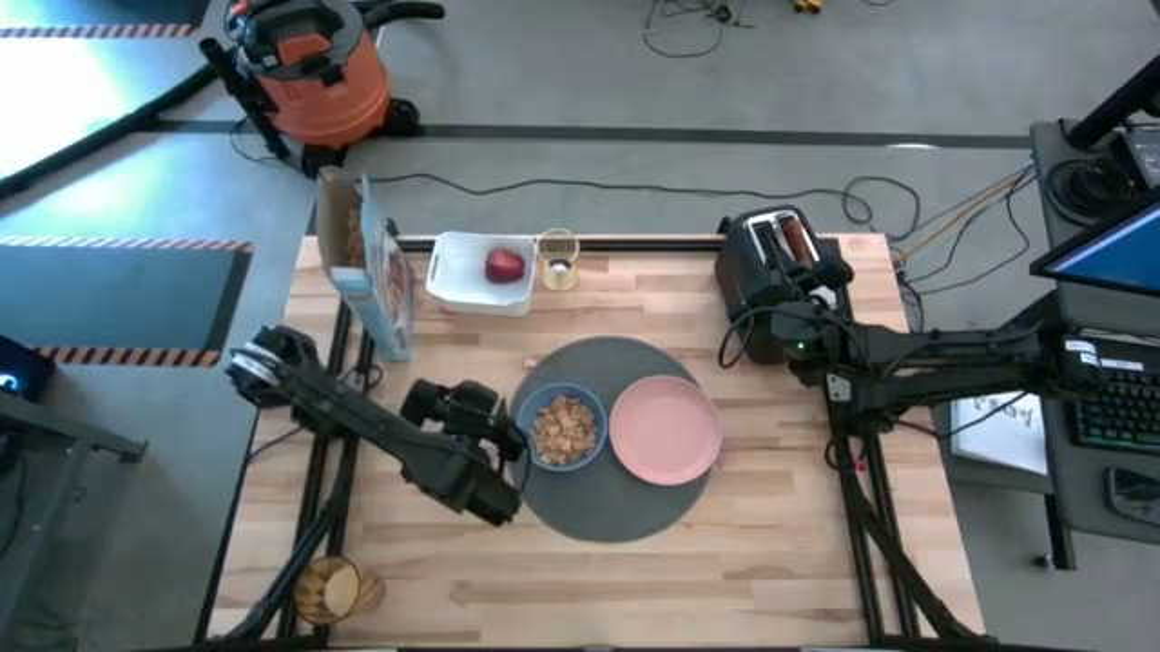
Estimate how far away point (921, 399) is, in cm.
85.4
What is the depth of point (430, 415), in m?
0.841
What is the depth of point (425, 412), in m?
0.822
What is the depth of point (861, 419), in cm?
91.1
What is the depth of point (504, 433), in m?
0.833
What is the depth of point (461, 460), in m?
0.674
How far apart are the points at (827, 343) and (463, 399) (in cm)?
49.0
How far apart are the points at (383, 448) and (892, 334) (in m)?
0.661
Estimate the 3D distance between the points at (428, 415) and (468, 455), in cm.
17.0
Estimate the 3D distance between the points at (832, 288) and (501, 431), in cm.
52.3
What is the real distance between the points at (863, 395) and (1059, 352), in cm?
25.3
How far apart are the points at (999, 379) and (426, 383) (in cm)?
78.7
